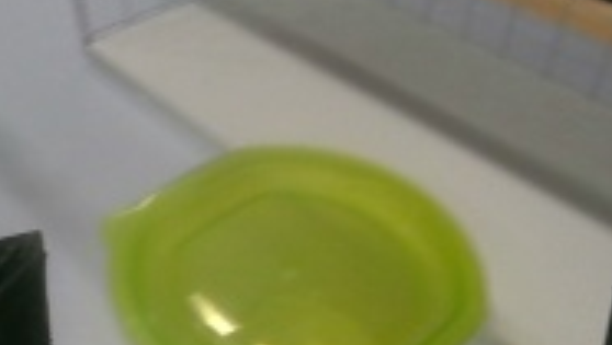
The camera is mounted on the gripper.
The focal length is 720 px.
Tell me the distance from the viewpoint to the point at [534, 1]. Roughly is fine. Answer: It's about 0.49 metres away.
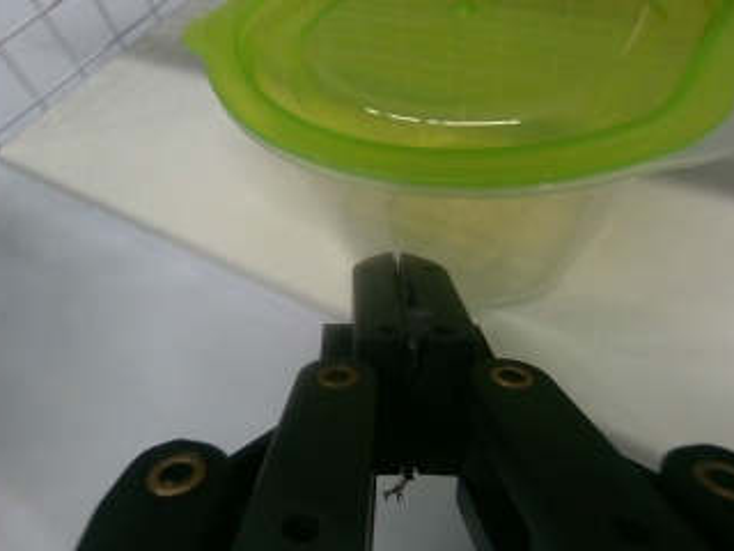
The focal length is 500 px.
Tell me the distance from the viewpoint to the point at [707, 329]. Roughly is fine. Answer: It's about 0.12 metres away.
